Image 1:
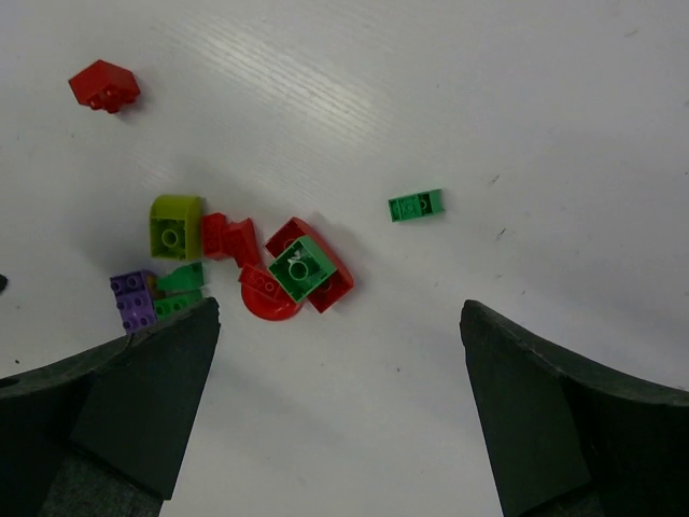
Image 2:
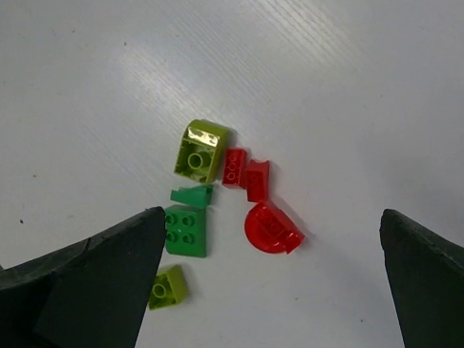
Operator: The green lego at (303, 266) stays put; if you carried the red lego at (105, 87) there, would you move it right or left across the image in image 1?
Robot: right
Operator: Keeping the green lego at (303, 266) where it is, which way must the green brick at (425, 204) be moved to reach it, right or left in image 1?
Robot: left
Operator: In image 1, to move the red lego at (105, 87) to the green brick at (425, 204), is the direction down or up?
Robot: down
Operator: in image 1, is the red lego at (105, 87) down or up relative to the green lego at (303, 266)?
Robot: up
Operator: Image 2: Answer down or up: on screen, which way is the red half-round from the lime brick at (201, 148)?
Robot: down
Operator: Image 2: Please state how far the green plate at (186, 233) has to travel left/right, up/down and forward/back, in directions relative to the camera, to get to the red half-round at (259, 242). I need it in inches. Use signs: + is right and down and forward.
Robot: 2.5, 0.3, -0.1
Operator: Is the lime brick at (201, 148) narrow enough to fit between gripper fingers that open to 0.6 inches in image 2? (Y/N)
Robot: N
